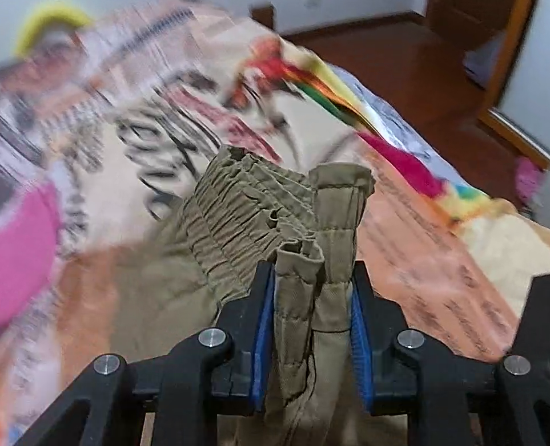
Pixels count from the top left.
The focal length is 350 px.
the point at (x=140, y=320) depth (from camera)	28.8 centimeters
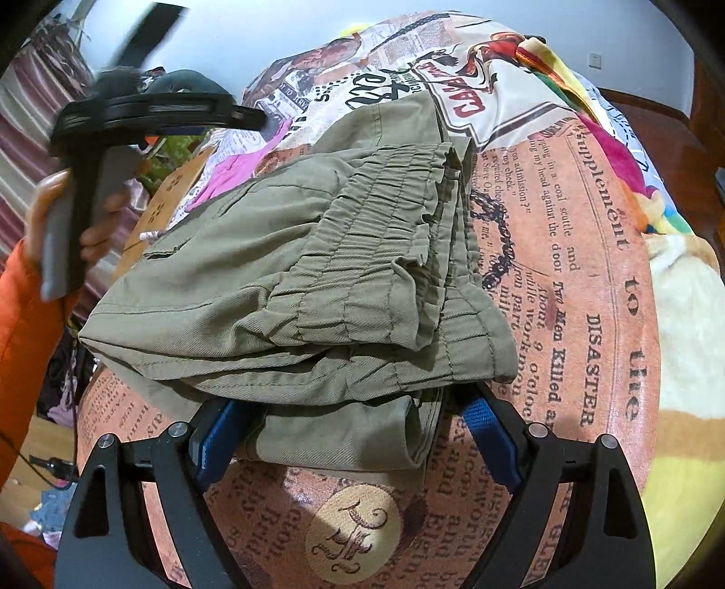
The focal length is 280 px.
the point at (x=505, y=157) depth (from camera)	22.0 centimeters
